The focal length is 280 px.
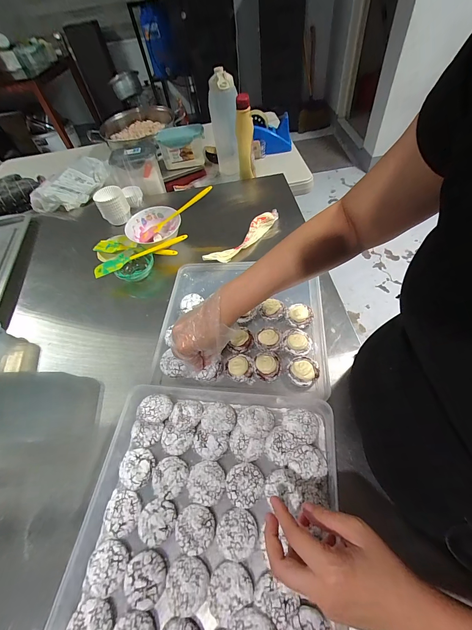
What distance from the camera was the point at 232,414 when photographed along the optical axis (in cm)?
40.4

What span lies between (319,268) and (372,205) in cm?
9.5

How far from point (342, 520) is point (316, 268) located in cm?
26.9

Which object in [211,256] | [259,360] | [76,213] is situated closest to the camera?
[259,360]

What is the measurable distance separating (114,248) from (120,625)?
2.038ft

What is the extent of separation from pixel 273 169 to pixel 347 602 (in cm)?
106.3

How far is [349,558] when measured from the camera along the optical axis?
21.7 centimetres

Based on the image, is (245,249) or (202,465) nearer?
(202,465)

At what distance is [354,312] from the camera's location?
1.403 meters

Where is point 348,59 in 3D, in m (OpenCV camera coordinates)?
(0.778, -1.762, 1.904)

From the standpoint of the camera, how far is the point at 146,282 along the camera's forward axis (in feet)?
2.021

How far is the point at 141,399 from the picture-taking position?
0.427 metres

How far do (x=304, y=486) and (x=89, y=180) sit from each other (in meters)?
1.029

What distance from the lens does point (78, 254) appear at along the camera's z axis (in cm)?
68.6

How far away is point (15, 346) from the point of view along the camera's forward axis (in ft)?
1.901

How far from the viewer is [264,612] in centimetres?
28.3

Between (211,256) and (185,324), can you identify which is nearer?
(185,324)

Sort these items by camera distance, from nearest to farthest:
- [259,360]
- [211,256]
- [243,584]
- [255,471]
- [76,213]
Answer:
[243,584], [255,471], [259,360], [211,256], [76,213]

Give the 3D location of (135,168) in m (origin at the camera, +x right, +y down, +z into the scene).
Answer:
(-0.279, -0.407, 0.766)

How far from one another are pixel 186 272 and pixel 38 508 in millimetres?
461

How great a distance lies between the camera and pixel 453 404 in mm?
319

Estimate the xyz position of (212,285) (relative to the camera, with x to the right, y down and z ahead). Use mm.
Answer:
(-50, -62, 579)

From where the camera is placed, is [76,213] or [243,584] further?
[76,213]
